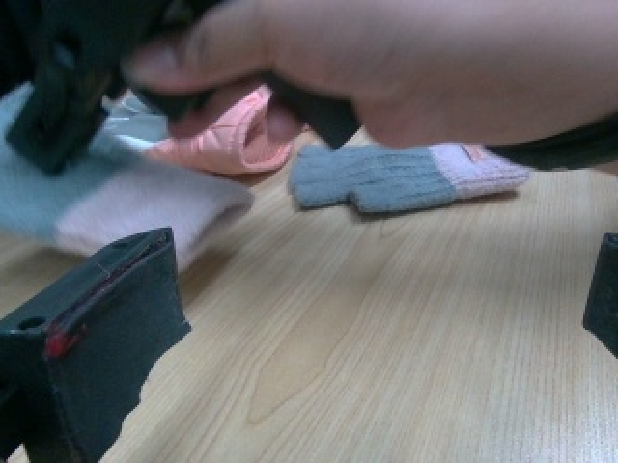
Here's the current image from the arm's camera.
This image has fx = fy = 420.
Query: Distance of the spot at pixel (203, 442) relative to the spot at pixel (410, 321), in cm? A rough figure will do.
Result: ~9 cm
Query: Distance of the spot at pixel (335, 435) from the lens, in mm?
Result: ~138 mm
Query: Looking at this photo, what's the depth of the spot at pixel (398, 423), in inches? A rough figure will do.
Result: ~5 in
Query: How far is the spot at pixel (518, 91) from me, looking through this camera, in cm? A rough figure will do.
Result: ~13 cm
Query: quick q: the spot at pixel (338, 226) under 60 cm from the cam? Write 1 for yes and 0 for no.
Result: 1
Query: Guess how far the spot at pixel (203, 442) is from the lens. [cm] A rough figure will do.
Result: ~14 cm
